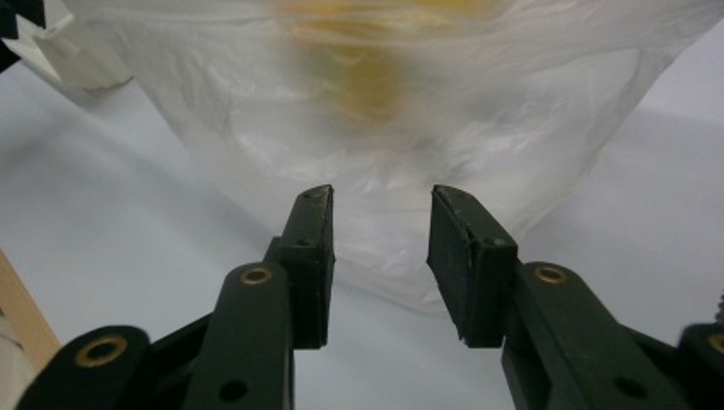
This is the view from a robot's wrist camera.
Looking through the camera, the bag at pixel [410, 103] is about 29.0cm away.
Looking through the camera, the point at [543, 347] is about 6.4cm away.
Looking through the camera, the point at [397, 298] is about 21.9cm away.
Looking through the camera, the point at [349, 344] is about 21.2cm away.
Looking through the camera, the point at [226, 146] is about 32.3cm away.
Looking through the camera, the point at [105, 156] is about 36.9cm away.
